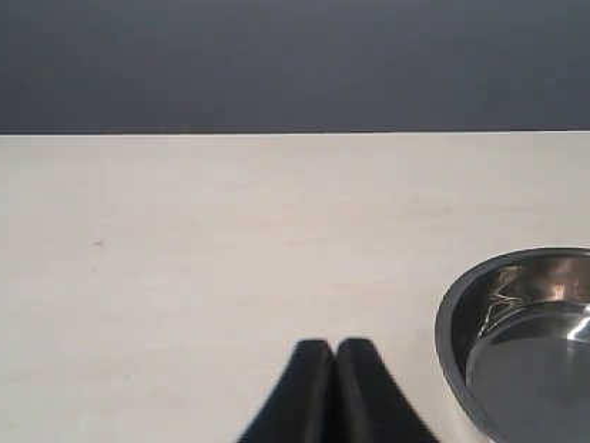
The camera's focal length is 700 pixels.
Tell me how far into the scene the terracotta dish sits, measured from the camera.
I don't see any terracotta dish in this image.
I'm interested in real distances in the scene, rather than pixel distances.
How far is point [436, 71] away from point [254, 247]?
That's roughly 60.5 centimetres.
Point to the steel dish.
[542, 365]
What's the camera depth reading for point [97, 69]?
Roughly 94.8 centimetres from the viewpoint.
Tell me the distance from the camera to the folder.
No folder in view, so I can't say.
